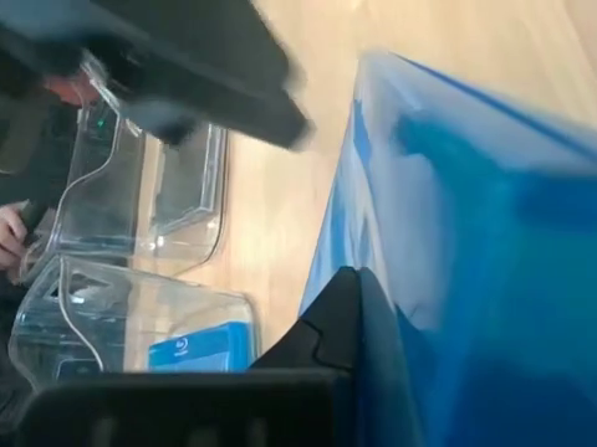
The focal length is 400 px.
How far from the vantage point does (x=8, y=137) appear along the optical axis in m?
0.155

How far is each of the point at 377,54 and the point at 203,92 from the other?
99 mm

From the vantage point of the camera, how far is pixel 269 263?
24.5 centimetres

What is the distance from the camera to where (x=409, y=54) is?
182mm

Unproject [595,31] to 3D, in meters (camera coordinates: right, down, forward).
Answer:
(0.094, -0.061, 0.120)

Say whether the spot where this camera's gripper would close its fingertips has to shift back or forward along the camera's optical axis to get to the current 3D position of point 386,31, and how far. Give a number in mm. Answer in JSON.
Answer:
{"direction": "forward", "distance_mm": 91}

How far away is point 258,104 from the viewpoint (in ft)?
0.466

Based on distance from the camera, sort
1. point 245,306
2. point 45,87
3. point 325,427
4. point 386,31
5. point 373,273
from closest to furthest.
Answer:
point 325,427 → point 373,273 → point 45,87 → point 386,31 → point 245,306

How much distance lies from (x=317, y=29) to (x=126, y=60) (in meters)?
0.134

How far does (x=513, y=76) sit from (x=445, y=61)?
0.110 ft

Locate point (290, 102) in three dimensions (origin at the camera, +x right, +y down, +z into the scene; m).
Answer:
(-0.003, -0.042, 0.142)

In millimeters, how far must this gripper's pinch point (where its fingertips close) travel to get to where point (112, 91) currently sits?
131

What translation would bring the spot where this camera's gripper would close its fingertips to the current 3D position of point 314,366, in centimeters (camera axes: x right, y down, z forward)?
(-1.7, 0.2, -4.8)

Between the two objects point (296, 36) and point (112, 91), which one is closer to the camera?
point (112, 91)

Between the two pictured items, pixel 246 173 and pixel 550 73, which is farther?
pixel 246 173

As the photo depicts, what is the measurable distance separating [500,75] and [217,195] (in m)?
0.225

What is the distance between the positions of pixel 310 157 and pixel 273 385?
20.3 centimetres

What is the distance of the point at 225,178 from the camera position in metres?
0.318

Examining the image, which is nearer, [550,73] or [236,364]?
[550,73]

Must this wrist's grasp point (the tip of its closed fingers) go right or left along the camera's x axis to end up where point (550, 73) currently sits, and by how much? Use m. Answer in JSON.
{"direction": "right", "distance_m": 0.065}

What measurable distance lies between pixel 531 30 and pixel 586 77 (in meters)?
0.030

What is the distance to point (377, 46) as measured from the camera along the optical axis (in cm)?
20.2

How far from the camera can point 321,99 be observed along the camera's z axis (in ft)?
0.765

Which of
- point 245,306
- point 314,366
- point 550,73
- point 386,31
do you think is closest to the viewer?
point 314,366

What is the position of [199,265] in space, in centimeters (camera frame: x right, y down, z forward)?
(-7.8, 3.3, 32.7)

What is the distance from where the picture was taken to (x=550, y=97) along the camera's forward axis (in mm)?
127

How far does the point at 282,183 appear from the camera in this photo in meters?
0.250
